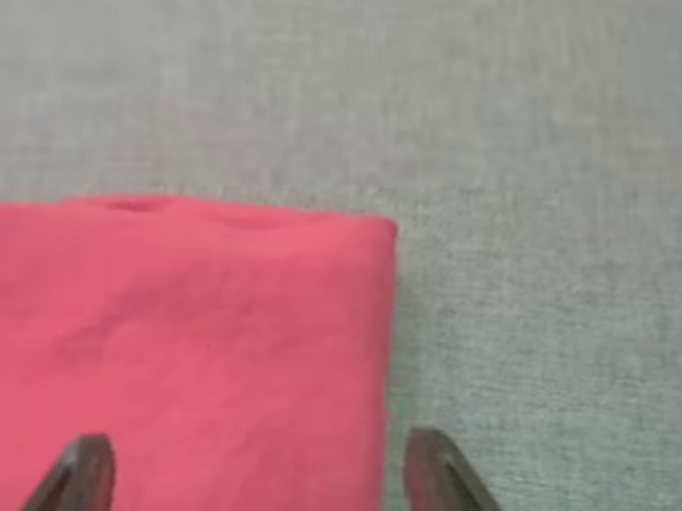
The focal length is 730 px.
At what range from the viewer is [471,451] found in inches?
5.68

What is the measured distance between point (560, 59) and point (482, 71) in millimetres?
22

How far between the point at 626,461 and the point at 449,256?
0.193 feet

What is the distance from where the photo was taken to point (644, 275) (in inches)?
6.71

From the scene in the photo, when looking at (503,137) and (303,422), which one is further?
(503,137)

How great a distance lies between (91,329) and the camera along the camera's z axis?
0.432ft

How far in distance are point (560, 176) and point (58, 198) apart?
12.5 cm

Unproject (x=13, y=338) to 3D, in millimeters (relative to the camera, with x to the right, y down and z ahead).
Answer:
(-62, 15, 130)

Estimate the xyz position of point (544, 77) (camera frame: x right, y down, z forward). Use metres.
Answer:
(0.053, -0.046, 0.211)

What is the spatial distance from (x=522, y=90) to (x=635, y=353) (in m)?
0.081

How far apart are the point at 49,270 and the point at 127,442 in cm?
3.9

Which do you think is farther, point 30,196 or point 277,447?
point 30,196

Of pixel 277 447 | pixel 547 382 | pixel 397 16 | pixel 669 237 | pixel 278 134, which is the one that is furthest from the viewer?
pixel 397 16

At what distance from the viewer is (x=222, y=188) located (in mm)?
186

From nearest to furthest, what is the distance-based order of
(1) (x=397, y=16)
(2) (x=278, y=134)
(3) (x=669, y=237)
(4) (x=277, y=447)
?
(4) (x=277, y=447) → (3) (x=669, y=237) → (2) (x=278, y=134) → (1) (x=397, y=16)

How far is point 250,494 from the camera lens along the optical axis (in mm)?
115

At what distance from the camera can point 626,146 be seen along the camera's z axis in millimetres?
195

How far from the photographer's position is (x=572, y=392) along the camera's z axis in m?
0.152

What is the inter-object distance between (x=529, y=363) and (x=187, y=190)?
0.092 meters

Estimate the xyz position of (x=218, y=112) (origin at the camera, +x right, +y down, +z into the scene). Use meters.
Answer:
(-0.034, -0.038, 0.204)

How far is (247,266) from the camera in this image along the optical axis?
0.461 feet

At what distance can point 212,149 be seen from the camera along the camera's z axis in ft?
0.640
